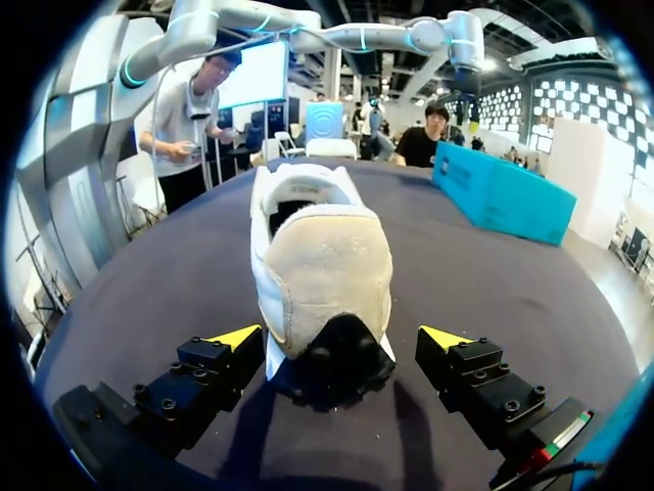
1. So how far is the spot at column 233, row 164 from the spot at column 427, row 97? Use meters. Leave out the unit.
5.80
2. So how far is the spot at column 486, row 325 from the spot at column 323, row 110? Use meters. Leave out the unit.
3.39
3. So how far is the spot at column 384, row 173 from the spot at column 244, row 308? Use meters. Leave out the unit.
0.62
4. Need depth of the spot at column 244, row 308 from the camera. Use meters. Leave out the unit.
0.18
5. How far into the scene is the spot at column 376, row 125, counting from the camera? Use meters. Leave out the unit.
3.07
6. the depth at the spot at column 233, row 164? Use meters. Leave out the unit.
2.67
